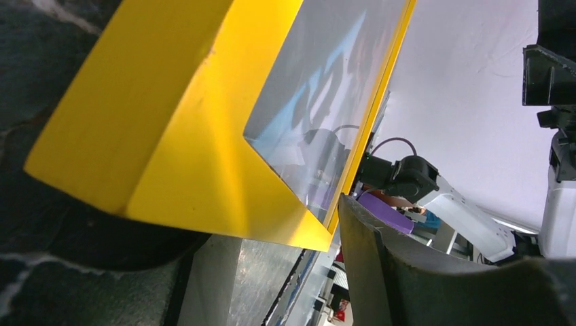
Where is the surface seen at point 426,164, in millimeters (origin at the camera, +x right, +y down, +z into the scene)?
(265, 1, 584)

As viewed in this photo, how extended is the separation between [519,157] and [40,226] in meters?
0.98

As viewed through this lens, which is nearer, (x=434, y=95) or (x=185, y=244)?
(x=185, y=244)

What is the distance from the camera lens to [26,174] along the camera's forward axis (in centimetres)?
5.8

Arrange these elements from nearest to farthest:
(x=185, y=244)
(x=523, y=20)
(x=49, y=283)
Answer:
(x=49, y=283), (x=185, y=244), (x=523, y=20)

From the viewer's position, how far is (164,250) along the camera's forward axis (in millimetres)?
80

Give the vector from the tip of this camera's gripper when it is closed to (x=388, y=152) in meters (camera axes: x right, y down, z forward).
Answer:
(0.310, -0.057, 0.794)

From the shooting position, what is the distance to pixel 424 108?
2.667 feet

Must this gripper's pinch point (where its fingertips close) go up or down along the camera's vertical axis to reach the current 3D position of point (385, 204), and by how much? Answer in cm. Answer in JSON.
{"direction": "down", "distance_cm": 11.7}

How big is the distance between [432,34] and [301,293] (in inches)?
25.65

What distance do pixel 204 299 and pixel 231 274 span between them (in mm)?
39

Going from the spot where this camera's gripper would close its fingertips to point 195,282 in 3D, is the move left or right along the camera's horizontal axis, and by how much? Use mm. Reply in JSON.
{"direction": "left", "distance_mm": 24}

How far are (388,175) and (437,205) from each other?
0.11m

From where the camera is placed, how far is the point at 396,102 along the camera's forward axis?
83.6cm

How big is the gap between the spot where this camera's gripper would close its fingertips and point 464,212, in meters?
0.53

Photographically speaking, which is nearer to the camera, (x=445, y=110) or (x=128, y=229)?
(x=128, y=229)

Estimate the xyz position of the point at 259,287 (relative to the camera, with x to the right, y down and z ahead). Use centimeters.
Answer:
(-2.9, 10.4, 24.9)

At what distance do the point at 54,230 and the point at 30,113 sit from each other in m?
0.03

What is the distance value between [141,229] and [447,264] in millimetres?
87

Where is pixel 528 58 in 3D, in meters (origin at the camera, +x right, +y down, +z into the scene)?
(0.260, -0.117, 0.321)

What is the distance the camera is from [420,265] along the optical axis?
0.206ft

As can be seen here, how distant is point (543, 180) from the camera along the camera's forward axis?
2.601 feet

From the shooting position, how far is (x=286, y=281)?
0.36 metres

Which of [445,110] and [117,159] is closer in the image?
[117,159]

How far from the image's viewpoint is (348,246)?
0.12 metres

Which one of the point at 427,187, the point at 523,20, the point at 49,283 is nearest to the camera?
the point at 49,283

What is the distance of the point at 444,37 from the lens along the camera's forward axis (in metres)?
0.69
